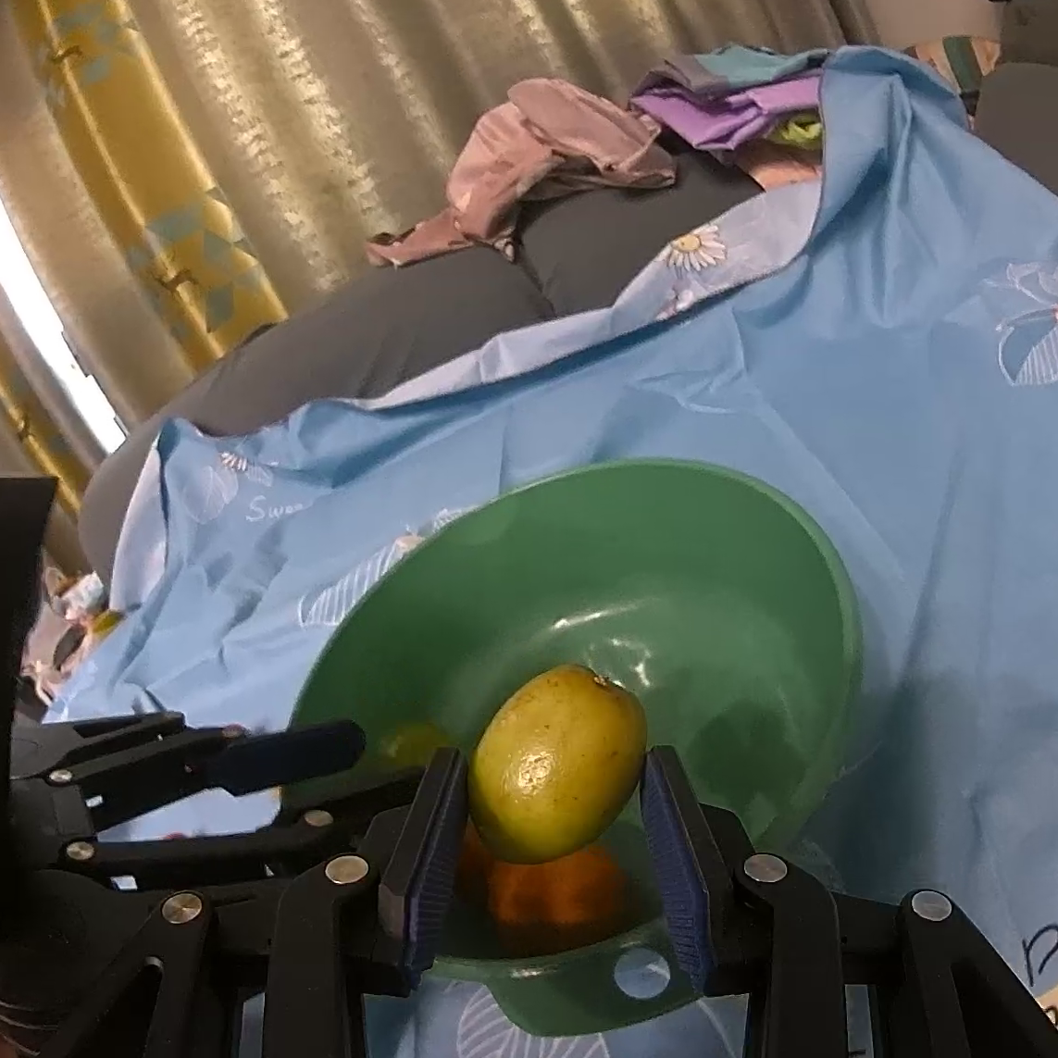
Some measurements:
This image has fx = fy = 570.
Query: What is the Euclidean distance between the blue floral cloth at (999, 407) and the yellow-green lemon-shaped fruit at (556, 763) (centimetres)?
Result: 40.7 cm
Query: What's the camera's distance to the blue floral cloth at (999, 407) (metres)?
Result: 0.295 m
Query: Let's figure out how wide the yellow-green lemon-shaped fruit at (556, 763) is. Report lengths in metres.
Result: 0.032 m
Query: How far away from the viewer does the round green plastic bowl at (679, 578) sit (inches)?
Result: 9.9 in
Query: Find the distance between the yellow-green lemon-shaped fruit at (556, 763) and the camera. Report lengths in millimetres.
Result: 105 mm
